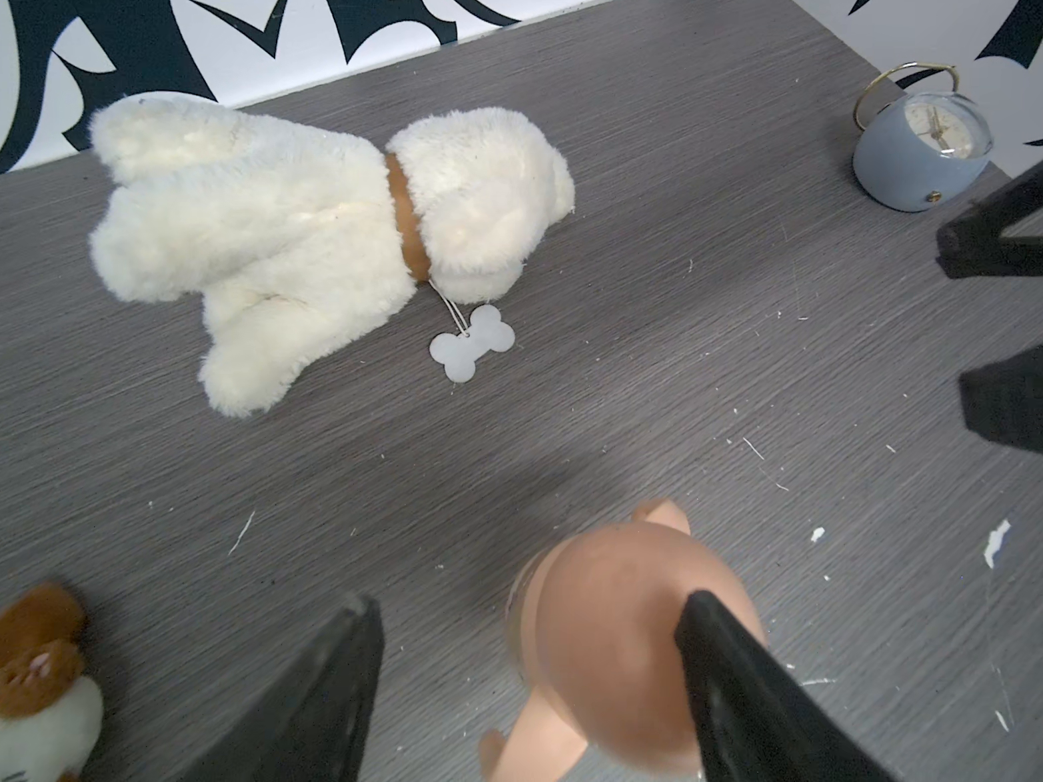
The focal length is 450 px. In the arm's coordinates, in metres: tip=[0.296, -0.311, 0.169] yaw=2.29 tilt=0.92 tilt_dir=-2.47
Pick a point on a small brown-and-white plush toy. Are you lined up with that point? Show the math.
Small brown-and-white plush toy: pixel (18, 730)
Going straight down, the gripper lands at: (505, 605)
Gap right in the image ~ -0.199 m
Gap up in the image ~ -0.040 m
Image right, in the arm's axes = (cos(yaw), sin(yaw)) = (cos(2.29), sin(2.29)) = (-0.659, 0.752)
Image up, in the arm's axes = (-sin(yaw), cos(yaw)) = (-0.752, -0.659)
Move = gap right * image right + gap up * image up = -0.199 * (-0.659, 0.752) + (-0.040) * (-0.752, -0.659) = (0.161, -0.123) m
Target = tip + move = (0.296, -0.311) + (0.161, -0.123) = (0.457, -0.434) m
Distance to move = sqrt(0.161**2 + (-0.123)**2) = 0.203 m
Lined up (within 0.02 m)? 0.203 >= 0.02, so no
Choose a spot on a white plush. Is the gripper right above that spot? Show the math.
White plush: pixel (250, 213)
Going straight down, the gripper lands at: (505, 605)
Gap right in the image ~ -0.121 m
Gap up in the image ~ 0.154 m
Image right, in the arm's axes = (cos(yaw), sin(yaw)) = (cos(2.29), sin(2.29)) = (-0.659, 0.752)
Image up, in the arm's axes = (-sin(yaw), cos(yaw)) = (-0.752, -0.659)
Move = gap right * image right + gap up * image up = -0.121 * (-0.659, 0.752) + 0.154 * (-0.752, -0.659) = (-0.036, -0.192) m
Target = tip + move = (0.296, -0.311) + (-0.036, -0.192) = (0.260, -0.503) m
Distance to move = sqrt((-0.036)**2 + (-0.192)**2) = 0.195 m
Lined up (within 0.02 m)? 0.195 >= 0.02, so no
